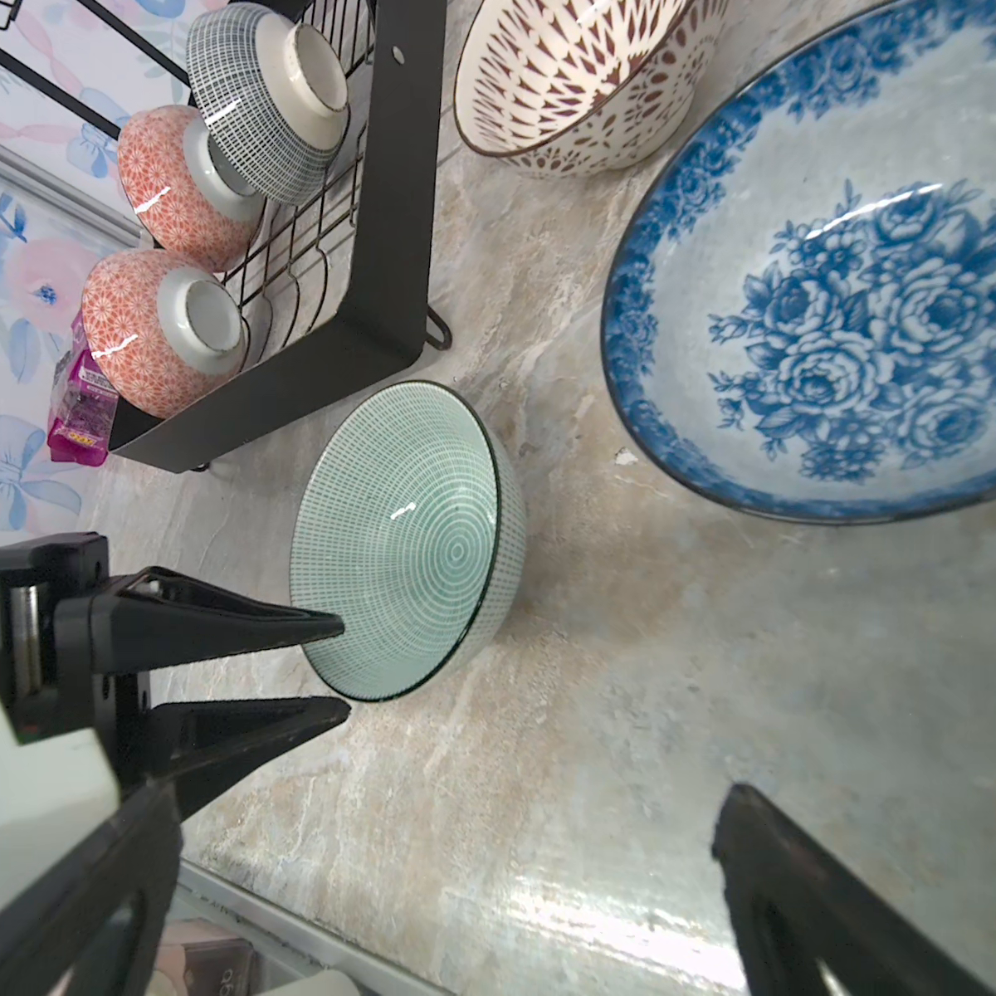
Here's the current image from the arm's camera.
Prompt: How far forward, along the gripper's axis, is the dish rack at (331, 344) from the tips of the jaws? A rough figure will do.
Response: About 21 centimetres

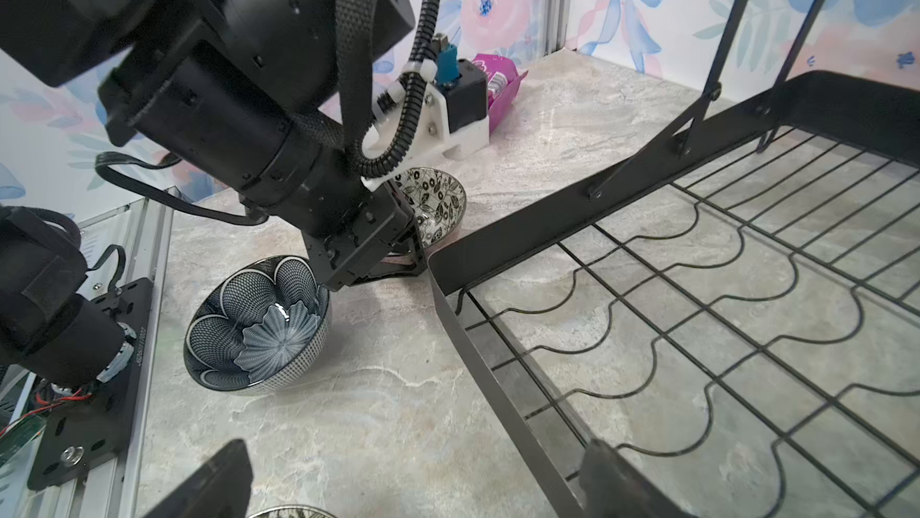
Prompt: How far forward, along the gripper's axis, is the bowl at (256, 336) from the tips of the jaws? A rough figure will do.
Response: About 19 centimetres

